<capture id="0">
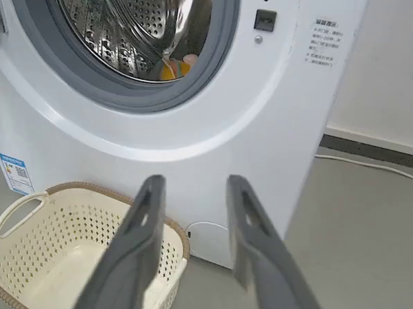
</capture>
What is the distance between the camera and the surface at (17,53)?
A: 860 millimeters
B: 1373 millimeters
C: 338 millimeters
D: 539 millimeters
D
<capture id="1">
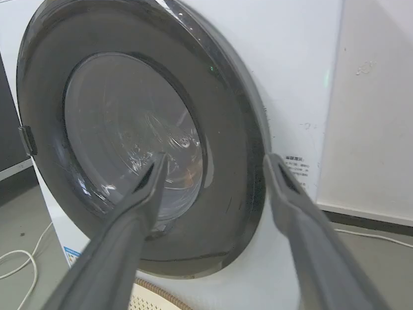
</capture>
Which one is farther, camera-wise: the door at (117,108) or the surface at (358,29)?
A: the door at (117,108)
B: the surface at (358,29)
B
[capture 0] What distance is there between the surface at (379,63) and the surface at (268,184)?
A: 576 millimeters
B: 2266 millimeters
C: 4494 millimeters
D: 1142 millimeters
A
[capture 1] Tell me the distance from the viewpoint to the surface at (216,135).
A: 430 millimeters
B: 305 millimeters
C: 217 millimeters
B
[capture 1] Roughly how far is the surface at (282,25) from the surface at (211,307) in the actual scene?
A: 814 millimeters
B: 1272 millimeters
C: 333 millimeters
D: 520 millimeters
D
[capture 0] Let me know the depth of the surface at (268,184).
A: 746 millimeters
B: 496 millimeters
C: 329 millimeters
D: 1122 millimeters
B
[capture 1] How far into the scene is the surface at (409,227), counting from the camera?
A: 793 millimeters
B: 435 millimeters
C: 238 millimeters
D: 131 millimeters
A
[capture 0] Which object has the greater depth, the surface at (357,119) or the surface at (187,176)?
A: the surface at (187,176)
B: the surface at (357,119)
B
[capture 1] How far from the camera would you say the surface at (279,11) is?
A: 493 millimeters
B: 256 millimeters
B
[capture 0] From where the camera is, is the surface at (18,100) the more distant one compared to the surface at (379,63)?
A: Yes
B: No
B
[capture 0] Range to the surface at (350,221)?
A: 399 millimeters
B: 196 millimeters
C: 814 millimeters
C
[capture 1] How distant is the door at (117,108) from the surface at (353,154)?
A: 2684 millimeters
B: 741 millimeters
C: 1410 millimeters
B
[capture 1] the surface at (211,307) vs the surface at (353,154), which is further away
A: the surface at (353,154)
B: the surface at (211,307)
A
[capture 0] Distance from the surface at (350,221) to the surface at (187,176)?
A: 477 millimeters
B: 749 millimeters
A
